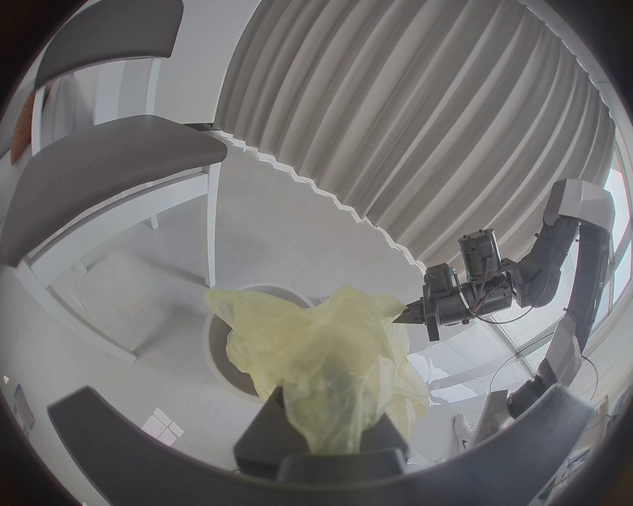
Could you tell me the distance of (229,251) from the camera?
639 millimetres

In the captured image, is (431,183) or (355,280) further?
(431,183)

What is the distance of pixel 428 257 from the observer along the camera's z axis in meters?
1.269

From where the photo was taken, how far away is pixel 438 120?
0.780 meters

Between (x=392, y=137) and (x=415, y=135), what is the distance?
0.158 meters

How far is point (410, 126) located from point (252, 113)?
1359 mm

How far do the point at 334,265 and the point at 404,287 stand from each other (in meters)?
0.523

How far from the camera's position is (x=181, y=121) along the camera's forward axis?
1.080m

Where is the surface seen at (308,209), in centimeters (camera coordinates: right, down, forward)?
(-5.7, -29.9, 111.8)

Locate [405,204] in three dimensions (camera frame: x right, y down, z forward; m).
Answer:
(0.688, -0.390, 1.203)

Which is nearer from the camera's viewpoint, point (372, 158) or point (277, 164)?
point (372, 158)

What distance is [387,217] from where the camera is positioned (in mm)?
1303

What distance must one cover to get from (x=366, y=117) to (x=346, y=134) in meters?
0.193

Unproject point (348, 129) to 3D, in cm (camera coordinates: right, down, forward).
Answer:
(22.4, -87.9, 103.0)

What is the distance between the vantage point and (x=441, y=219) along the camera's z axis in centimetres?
107.4

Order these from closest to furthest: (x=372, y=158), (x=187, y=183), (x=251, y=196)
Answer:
(x=187, y=183) < (x=251, y=196) < (x=372, y=158)

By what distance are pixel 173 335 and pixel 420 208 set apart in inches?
58.90

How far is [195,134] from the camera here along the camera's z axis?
0.794ft

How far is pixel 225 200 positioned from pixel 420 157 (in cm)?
126.3

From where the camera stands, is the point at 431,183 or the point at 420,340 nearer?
the point at 420,340

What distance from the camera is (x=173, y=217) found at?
60.6cm

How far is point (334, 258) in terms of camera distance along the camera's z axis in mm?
894

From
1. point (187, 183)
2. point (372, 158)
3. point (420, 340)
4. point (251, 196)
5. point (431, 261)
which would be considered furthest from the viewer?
point (431, 261)
